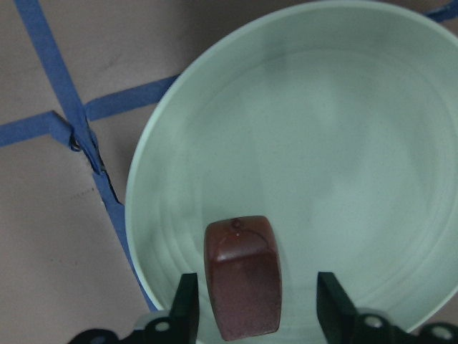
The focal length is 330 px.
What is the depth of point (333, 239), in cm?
19.8
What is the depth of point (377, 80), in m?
0.166
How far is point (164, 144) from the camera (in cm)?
15.3
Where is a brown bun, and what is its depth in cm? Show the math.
Location: (242, 275)
Edges: (206, 284), (280, 270)
Apparent size = √((280 − 206)² + (284 − 270)²) = 75 px
Real size ≈ 3.4 cm
Depth = focal length × real size / apparent size = 330 × 3.4 / 75 = 15.0 cm
